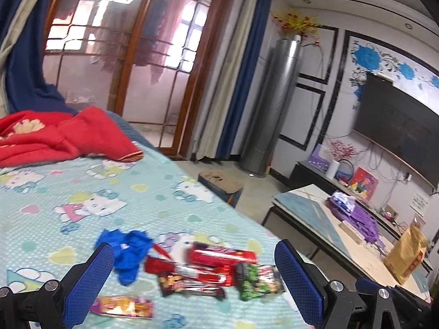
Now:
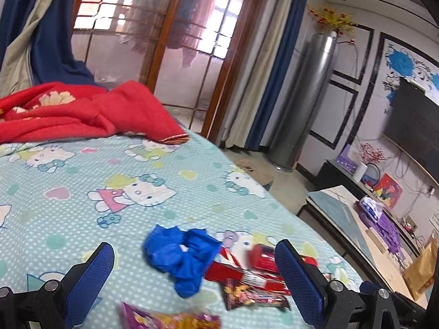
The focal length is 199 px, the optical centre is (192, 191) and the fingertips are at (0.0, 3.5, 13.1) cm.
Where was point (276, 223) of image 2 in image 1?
[220, 224]
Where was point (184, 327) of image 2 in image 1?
[122, 308]
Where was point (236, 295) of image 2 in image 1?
[168, 284]
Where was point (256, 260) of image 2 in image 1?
[192, 255]
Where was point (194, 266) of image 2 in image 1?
[131, 260]
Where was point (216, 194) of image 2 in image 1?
[164, 202]
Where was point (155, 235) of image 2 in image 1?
[102, 237]
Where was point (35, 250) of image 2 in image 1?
[13, 252]
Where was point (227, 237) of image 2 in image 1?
[169, 238]
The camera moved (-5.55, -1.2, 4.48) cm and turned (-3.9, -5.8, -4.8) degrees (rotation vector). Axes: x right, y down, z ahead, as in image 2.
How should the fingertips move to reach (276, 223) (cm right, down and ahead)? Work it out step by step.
In image 1: (220, 224)
Lens distortion: too large to triangulate
Depth by eye: about 30.2 cm
Right of the camera: about 13.8 cm
Down from the camera: about 5.3 cm
From the fingertips = (right, down, depth) - fingertips = (13.8, 5.3, 30.2) - (0.0, 3.5, 13.1) = (13.8, 1.8, 17.1) cm
Is that point where the fingertips would close? no
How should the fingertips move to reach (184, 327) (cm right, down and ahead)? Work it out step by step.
In image 1: (122, 308)
Lens distortion: too large to triangulate
Depth by eye: about 13.3 cm
Right of the camera: about -0.6 cm
Down from the camera: about 11.0 cm
From the fingertips = (right, down, depth) - fingertips = (-0.6, 11.0, 13.3) - (0.0, 3.5, 13.1) = (-0.6, 7.5, 0.2) cm
Is that point where the fingertips would close? no
